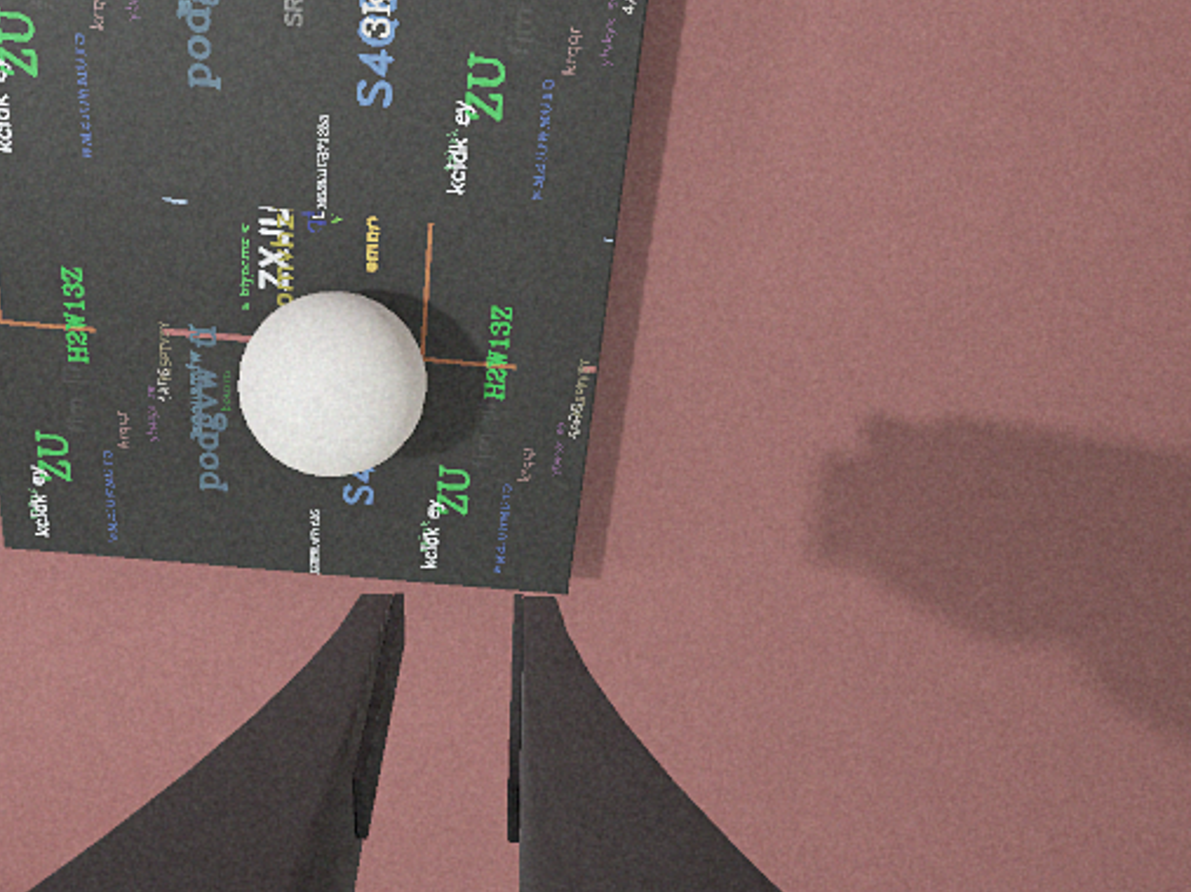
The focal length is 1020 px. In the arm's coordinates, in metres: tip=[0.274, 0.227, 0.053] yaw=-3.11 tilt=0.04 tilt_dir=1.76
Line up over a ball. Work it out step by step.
Ball: at (332, 383)
Spot straight below the gripper: (496, 230)
Offset right in the image ≈ -0.034 m
Offset up in the image ≈ -0.023 m
Image right, in the arm's axes = (cos(yaw), sin(yaw)) = (cos(-3.11), sin(-3.11)) = (-1.000, -0.032)
Image up, in the arm's axes = (-sin(yaw), cos(yaw)) = (0.032, -1.000)
Move = offset right * image right + offset up * image up = -0.034 * (-1.000, -0.032) + (-0.023) * (0.032, -1.000) = (0.033, 0.024) m
Goal = tip + move = (0.274, 0.227) + (0.033, 0.024) = (0.307, 0.251) m
Length of the move = sqrt(0.033^2 + 0.024^2) = 0.041 m
Lined up before moving (within 0.02 m)? 0.041 >= 0.02, so no
